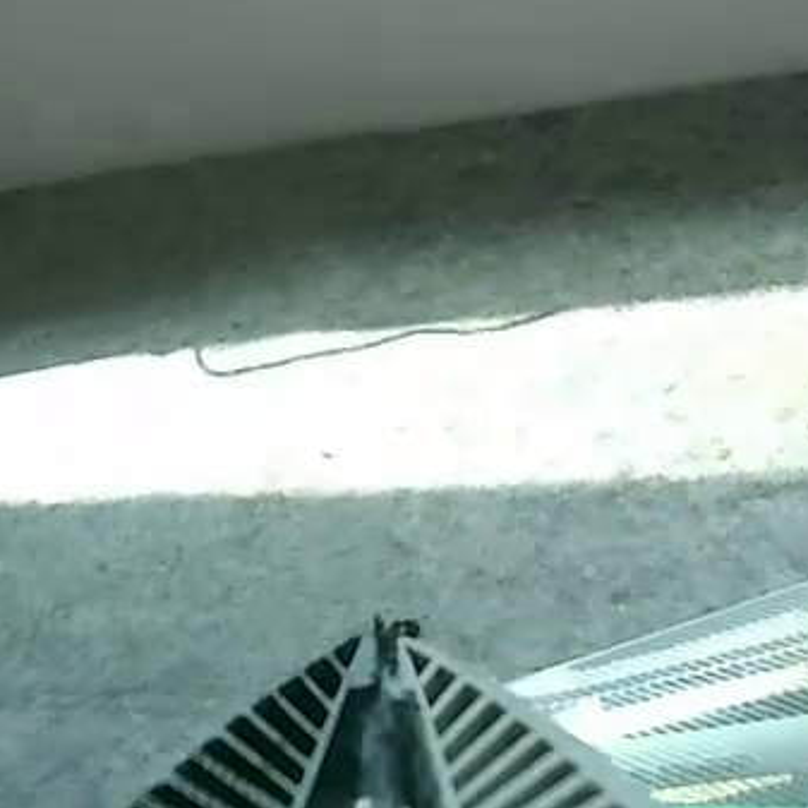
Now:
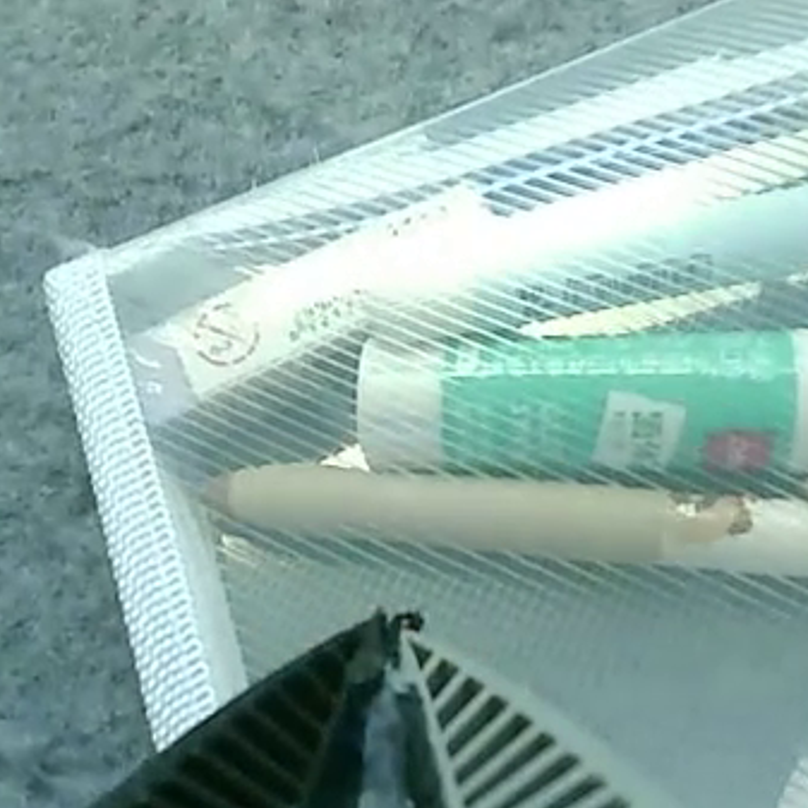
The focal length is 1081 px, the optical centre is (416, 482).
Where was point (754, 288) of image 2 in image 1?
[787, 778]
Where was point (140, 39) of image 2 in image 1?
[378, 587]
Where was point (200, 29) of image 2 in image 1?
[418, 583]
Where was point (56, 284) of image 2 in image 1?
hidden
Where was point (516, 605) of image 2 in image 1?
out of view
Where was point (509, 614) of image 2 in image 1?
out of view
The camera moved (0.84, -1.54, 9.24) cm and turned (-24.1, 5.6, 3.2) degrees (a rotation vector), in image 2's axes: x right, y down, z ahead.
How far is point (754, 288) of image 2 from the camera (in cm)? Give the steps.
Same point in image 1: (787, 778)
Lens distortion: small
With the camera's turn undone = (787, 778) rotated by (24.1, -5.6, -3.2) degrees = (668, 296)
Parallax in x = 668 - 754 = -86 px
Pixels from centre = 668 - 416 = 252 px
Depth = (focal length * move right - pixels from centre * move ahead) / parallax = (1081 * 0.84 - 252 * 9.24) / (-86) = (908.04 - 2328.48) / (-86) = -1420.44 / (-86) = 16.5 cm
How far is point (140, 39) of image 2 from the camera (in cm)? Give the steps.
Same point in image 1: (378, 587)
Lens distortion: small
With the camera's turn undone = (378, 587) rotated by (24.1, -5.6, -3.2) degrees = (258, 123)
Parallax in x = 258 - 140 = 118 px
Pixels from centre = 258 - 416 = -158 px
Depth = (focal length * move right - pixels from centre * move ahead) / parallax = (1081 * 0.84 - (-158) * 9.24) / 118 = (908.04 - (-1459.92)) / 118 = 2367.96 / 118 = 20.1 cm
